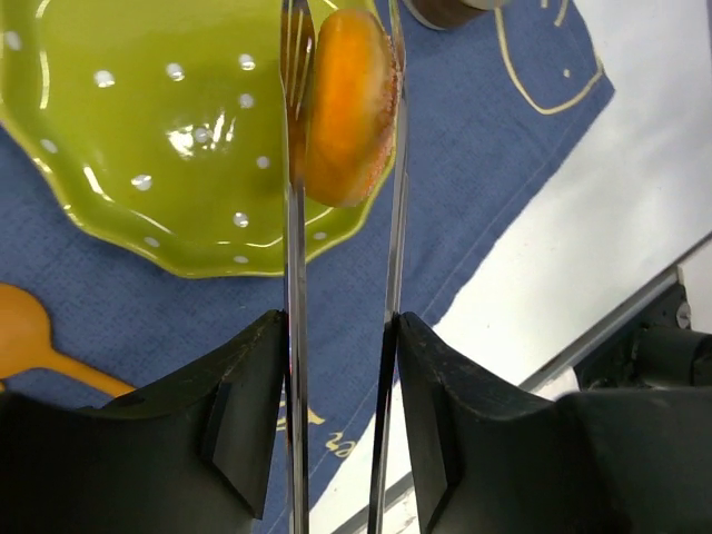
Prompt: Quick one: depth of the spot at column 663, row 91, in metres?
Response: Approx. 0.445 metres

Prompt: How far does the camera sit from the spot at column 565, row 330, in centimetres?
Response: Approx. 39.9 centimetres

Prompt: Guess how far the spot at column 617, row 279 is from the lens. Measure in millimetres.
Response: Approx. 435 millimetres

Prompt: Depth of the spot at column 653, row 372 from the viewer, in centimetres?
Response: Approx. 42.0 centimetres

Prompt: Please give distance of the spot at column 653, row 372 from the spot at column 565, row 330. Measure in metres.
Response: Approx. 0.108 metres

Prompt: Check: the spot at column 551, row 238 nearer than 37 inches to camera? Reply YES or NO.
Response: YES

